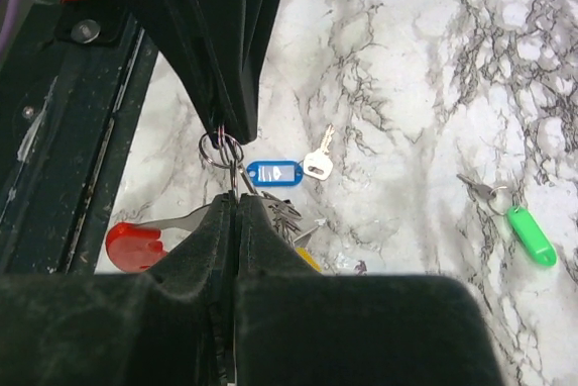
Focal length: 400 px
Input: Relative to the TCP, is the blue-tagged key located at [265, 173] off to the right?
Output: Yep.
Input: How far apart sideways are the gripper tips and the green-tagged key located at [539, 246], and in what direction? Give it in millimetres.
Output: Right by 218 millimetres.
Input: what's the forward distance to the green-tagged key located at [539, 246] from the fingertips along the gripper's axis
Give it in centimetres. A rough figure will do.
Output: About 5 centimetres.
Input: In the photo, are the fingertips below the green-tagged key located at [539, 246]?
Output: Nope.
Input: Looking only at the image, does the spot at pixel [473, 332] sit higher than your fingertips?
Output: Nope.
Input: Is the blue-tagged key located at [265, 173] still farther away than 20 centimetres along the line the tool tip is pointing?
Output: Nope.
